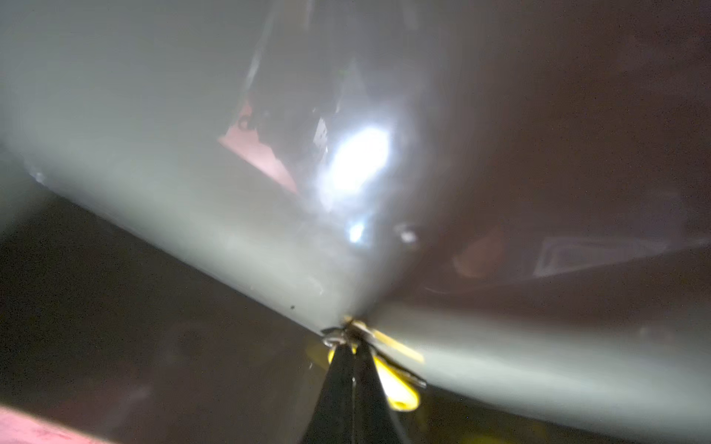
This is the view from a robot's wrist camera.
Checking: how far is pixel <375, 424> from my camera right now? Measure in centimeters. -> 6.0
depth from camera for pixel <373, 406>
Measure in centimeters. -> 6.5
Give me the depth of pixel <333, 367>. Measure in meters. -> 0.079
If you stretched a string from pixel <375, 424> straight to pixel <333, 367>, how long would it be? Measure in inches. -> 0.9
